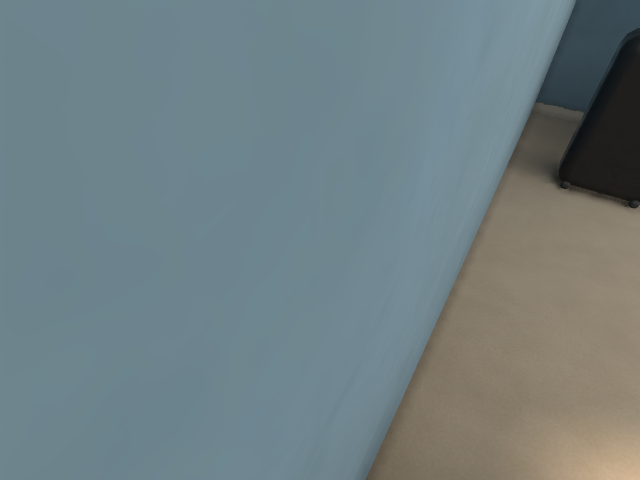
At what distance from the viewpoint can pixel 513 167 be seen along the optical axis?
2476 millimetres

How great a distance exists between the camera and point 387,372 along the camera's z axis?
52.7 cm

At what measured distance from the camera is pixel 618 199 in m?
2.229

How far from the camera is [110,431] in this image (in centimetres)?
7.4

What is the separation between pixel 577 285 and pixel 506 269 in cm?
31.2

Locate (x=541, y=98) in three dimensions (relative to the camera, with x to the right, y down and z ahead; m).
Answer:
(1.758, -1.123, 2.984)

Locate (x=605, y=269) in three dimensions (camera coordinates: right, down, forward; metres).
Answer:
(1.389, 0.144, 1.829)

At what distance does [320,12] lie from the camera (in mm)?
84

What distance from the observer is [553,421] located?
4.318ft

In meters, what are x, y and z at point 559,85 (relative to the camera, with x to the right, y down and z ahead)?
(1.829, -1.180, 2.871)

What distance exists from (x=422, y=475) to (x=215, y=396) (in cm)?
134.6

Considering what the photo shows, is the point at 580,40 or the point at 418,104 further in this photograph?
the point at 580,40

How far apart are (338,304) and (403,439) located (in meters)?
1.296

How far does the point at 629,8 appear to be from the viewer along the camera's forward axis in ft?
7.961

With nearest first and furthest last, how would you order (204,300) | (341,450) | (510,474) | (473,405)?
(204,300), (341,450), (510,474), (473,405)

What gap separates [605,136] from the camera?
2.026 m

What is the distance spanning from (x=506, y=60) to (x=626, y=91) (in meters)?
2.040

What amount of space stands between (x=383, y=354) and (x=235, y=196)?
368mm

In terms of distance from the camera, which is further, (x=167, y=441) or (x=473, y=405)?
(x=473, y=405)

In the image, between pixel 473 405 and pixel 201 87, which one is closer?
pixel 201 87

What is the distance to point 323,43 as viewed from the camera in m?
0.090

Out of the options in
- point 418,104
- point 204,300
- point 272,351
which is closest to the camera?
point 204,300

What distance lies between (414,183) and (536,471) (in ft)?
4.584
